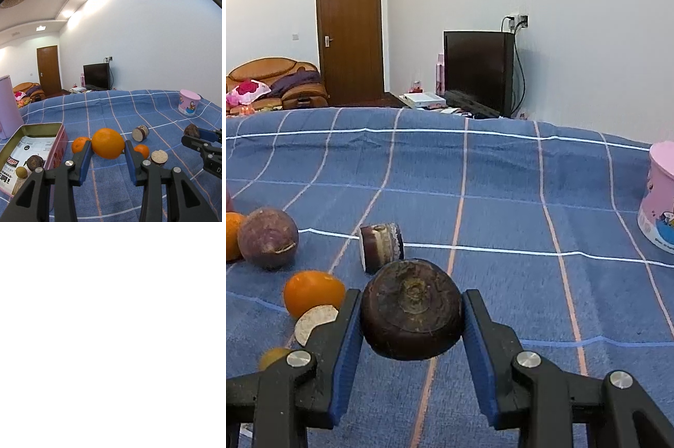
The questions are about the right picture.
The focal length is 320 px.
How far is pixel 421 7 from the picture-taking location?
98.33 inches

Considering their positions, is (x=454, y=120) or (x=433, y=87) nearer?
(x=454, y=120)

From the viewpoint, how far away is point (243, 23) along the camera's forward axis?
109.51 inches

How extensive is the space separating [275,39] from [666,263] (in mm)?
4403

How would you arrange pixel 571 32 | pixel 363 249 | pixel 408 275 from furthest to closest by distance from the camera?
pixel 571 32 > pixel 363 249 > pixel 408 275

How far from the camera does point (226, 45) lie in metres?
2.812

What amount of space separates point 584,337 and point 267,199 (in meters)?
0.331

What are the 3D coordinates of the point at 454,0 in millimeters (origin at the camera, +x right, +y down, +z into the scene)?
(85, -1653, 1945)

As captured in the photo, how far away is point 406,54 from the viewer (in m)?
3.167

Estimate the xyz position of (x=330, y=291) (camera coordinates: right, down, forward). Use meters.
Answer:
(-0.072, 0.042, 0.181)

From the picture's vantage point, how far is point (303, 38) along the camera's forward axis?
3.255 m

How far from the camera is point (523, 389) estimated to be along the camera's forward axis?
0.230ft

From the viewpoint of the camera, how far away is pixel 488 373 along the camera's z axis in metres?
0.074

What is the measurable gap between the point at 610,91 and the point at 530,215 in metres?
1.045

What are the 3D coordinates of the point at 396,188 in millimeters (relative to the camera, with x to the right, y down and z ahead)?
(-58, -39, 341)

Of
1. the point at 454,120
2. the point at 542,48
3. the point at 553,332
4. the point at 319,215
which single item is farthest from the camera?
the point at 542,48

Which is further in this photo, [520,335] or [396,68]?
[396,68]

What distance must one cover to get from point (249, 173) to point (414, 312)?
381 millimetres

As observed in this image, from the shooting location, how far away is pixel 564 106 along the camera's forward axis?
4.296 feet

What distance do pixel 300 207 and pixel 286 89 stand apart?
330.1 cm

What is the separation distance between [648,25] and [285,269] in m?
1.221

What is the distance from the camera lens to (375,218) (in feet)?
0.957

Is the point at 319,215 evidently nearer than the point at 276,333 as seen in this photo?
No
